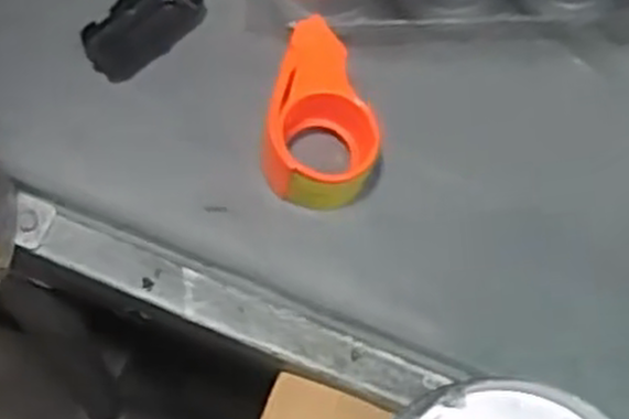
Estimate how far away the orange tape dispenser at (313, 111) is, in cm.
69.7
